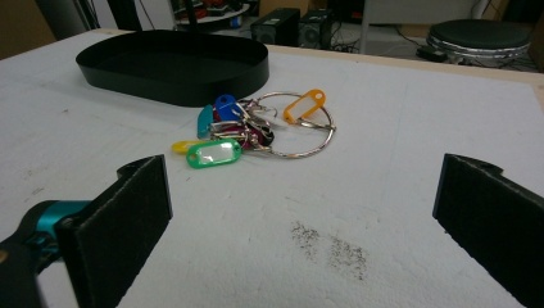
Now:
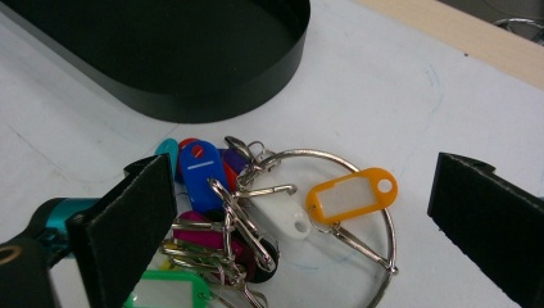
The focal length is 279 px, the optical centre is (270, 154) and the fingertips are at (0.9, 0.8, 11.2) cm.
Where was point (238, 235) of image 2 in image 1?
[250, 126]
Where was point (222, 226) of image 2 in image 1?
[241, 121]
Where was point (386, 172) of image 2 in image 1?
[318, 90]
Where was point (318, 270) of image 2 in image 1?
[296, 138]
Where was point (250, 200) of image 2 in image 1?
[254, 115]
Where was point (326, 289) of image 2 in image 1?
[302, 143]
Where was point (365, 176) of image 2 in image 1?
[308, 95]
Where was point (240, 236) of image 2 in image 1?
[252, 127]
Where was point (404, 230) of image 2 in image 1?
[337, 115]
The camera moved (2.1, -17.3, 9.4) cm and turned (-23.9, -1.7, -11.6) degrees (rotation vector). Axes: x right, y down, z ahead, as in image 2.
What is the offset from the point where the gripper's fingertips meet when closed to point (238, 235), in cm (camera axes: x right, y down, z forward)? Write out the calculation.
Same point in image 1: (250, 126)
Lens distortion: small
Without the rotation = (250, 126) rotated by (23.9, 1.7, 11.6) degrees = (276, -7)
Disparity in y = -7 − 235 = -242 px
Pixels from centre = -7 − 154 = -161 px
Depth = (focal length × move down − pixels from centre × move ahead) ÷ disparity = (279 × (-17.3) − (-161) × 9.4) ÷ (-242) = (-4826.7 − (-1513.4)) ÷ (-242) = -3313.3 ÷ (-242) = 13.7 cm
Right of the camera = (x − centre x) × depth ÷ focal length = (238 − 270) × 13.7 ÷ 279 = -1.6 cm
Down from the camera = (y − centre y) × depth ÷ focal length = (235 − 154) × 13.7 ÷ 279 = 4.0 cm
From the fingertips = (right, down, depth) − fingertips = (-1.6, 4.0, 13.7) − (0.9, 0.8, 11.2) = (-2.5, 3.2, 2.5) cm
Would closing now pinch that exact spot? no
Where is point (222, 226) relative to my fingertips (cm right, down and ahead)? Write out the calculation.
Same point in image 1: (241, 121)
Lens distortion: small
Without the rotation = (241, 121) rotated by (23.9, 1.7, 11.6) degrees = (267, -16)
Disparity in y = -16 − 226 = -242 px
Pixels from centre = -16 − 154 = -170 px
Depth = (focal length × move down − pixels from centre × move ahead) ÷ disparity = (279 × (-17.3) − (-170) × 9.4) ÷ (-242) = (-4826.7 − (-1598)) ÷ (-242) = -3228.7 ÷ (-242) = 13.3 cm
Right of the camera = (x − centre x) × depth ÷ focal length = (222 − 270) × 13.3 ÷ 279 = -2.3 cm
Down from the camera = (y − centre y) × depth ÷ focal length = (226 − 154) × 13.3 ÷ 279 = 3.4 cm
From the fingertips = (right, down, depth) − fingertips = (-2.3, 3.4, 13.3) − (0.9, 0.8, 11.2) = (-3.2, 2.6, 2.1) cm
Would closing now pinch that exact spot? no
